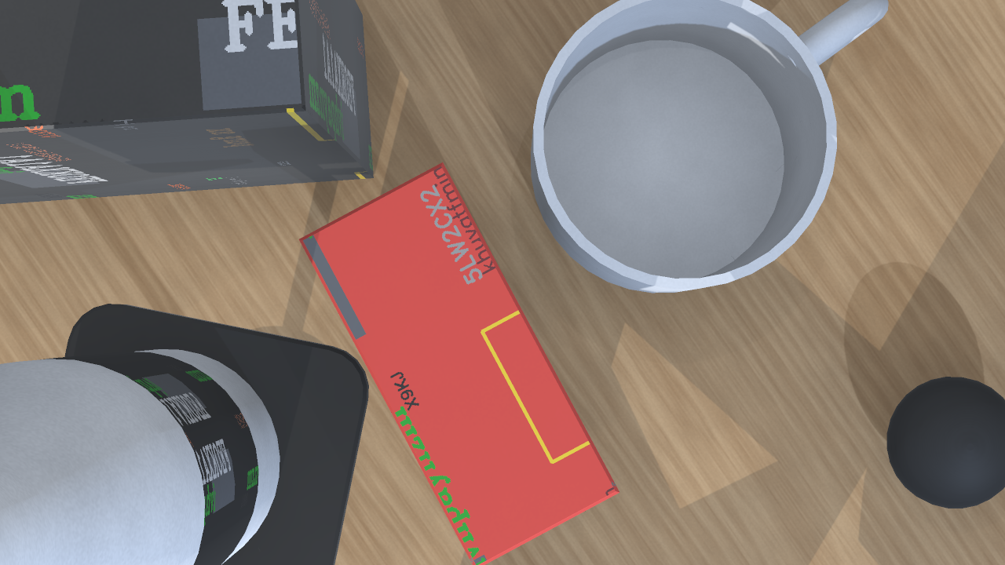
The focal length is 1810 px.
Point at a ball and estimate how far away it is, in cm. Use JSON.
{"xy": [949, 442], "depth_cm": 56.7}
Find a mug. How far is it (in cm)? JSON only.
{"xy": [688, 138], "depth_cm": 60.8}
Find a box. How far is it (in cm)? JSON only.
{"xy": [458, 366], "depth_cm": 42.7}
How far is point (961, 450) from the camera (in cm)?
56.7
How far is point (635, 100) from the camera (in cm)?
60.8
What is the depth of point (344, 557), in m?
0.610
